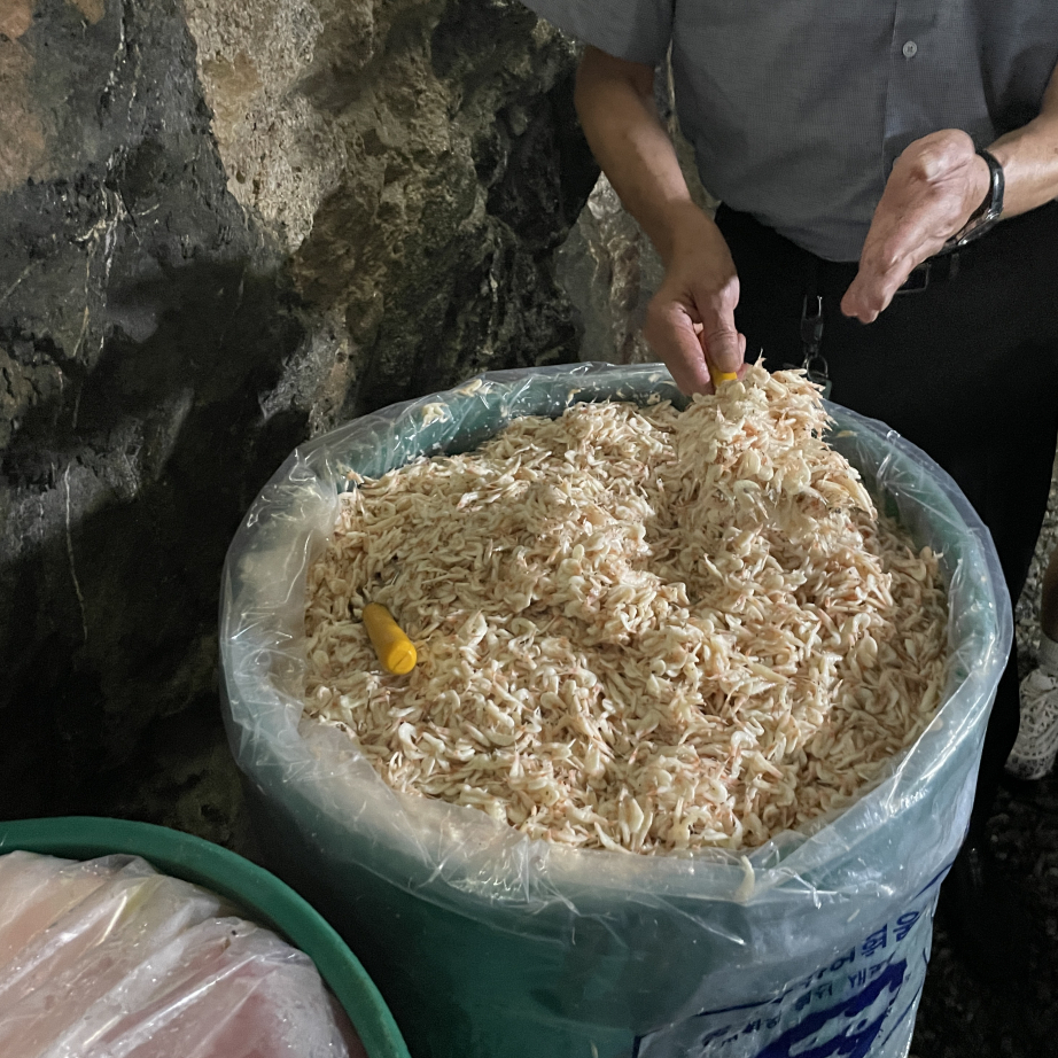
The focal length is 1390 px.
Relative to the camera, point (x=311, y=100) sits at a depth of 1.3 meters.
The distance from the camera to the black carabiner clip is 1.5 meters.
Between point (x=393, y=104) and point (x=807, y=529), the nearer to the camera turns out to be point (x=807, y=529).
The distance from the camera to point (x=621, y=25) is 1.4 meters.
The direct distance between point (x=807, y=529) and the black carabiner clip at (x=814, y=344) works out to 0.3 meters.
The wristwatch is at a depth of 1.3 meters.
